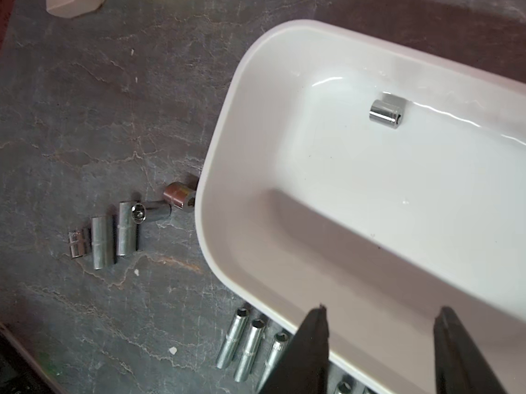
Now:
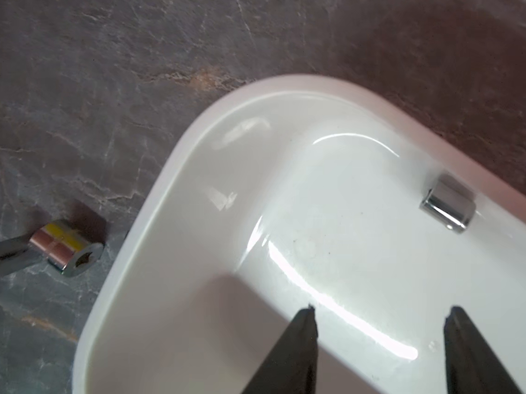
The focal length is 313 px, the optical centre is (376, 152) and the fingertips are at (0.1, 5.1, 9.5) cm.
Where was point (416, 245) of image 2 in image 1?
[372, 142]
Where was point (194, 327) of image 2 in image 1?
[256, 219]
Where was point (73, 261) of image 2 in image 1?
[186, 202]
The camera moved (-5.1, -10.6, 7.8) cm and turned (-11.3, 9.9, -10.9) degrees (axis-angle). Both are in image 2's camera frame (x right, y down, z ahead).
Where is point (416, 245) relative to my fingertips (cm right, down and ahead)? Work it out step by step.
Same point in image 1: (372, 142)
Lens distortion: small
With the camera's turn undone = (372, 142) rotated by (11.3, -9.9, 10.9) degrees = (325, 73)
Disparity in y = 73 - 245 = -172 px
Pixels from centre = 73 - 152 = -79 px
Depth = (focal length × move down - pixels from centre × move ahead) / disparity = (313 × (-10.6) - (-79) × 7.8) / (-172) = (-3317.8 - (-616.2)) / (-172) = -2701.6 / (-172) = 15.7 cm
Right of the camera ≈ 2.0 cm
Down from the camera ≈ 4.4 cm
From the fingertips = (right, down, depth) - fingertips = (2.0, 4.4, 15.7) - (0.1, 5.1, 9.5) = (1.9, -0.7, 6.2) cm
Between the fingers? no
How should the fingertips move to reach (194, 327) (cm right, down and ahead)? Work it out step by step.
Same point in image 1: (256, 219)
Lens distortion: small
With the camera's turn undone = (256, 219) rotated by (11.3, -9.9, 10.9) degrees = (186, 129)
Disparity in y = 129 - 327 = -198 px
Pixels from centre = 129 - 152 = -23 px
Depth = (focal length × move down - pixels from centre × move ahead) / disparity = (313 × (-10.6) - (-23) × 7.8) / (-198) = (-3317.8 - (-179.4)) / (-198) = -3138.4 / (-198) = 15.9 cm
Right of the camera ≈ -9.3 cm
Down from the camera ≈ 8.3 cm
From the fingertips = (right, down, depth) - fingertips = (-9.3, 8.3, 15.9) - (0.1, 5.1, 9.5) = (-9.4, 3.2, 6.4) cm
Between the fingers? no
